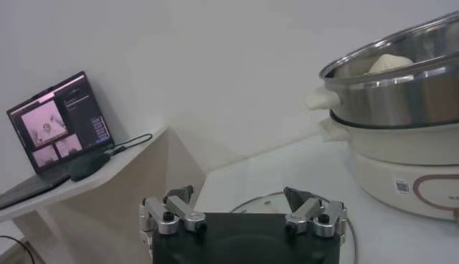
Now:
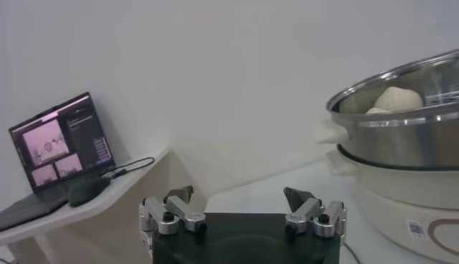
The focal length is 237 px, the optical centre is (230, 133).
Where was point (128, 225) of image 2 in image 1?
[130, 203]
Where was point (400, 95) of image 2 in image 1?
[393, 61]
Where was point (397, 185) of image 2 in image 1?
[386, 145]
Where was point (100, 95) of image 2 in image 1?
[95, 74]
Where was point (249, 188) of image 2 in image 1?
[247, 163]
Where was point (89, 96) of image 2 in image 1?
[84, 75]
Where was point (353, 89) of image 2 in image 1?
[347, 58]
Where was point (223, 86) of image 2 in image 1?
[218, 62]
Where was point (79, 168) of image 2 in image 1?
[79, 148]
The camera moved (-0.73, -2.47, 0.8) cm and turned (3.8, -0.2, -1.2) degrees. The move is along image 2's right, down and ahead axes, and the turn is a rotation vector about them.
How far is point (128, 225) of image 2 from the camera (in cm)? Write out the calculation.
In image 1: (130, 203)
Lens distortion: small
With the camera's turn undone = (130, 203) rotated by (-3.8, 0.2, 1.2) degrees = (127, 218)
Shift in y = 218 - 225 = -7 px, too small to triangulate
Depth by eye: about 87.5 cm
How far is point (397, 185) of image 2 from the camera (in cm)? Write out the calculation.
In image 1: (386, 145)
Lens distortion: small
With the camera's turn undone = (386, 145) rotated by (-3.8, 0.2, 1.2) degrees = (388, 164)
Shift in y = 164 - 185 = -21 px
Pixels from centre = 164 - 133 = 31 px
Depth = (focal length * move down - pixels from centre * move ahead) / shift = (237 * (-2.47) - 31 * 0.8) / (-21) = (-585.39 - 24.8) / (-21) = -610.19 / (-21) = 29.1 cm
